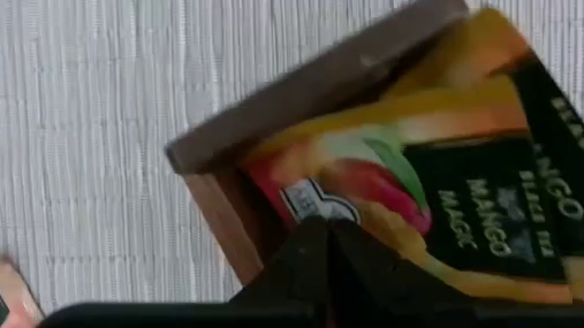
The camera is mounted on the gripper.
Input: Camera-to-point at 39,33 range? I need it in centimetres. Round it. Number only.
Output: 15
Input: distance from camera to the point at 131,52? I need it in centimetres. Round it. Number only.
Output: 15
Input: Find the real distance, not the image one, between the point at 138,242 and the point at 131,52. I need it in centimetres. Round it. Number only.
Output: 8
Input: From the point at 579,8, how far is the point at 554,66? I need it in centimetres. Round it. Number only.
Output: 2
